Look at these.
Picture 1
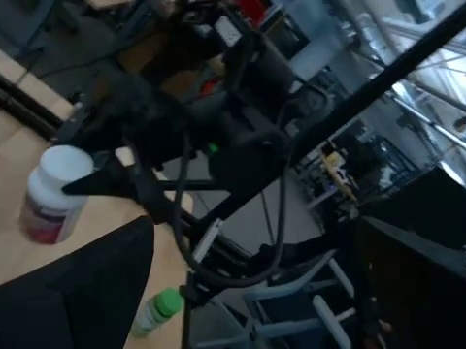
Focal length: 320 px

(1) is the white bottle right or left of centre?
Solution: Left.
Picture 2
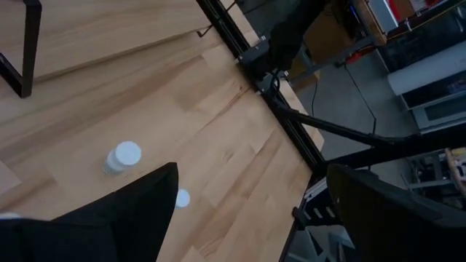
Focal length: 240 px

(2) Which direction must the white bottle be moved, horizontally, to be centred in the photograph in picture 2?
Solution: Right.
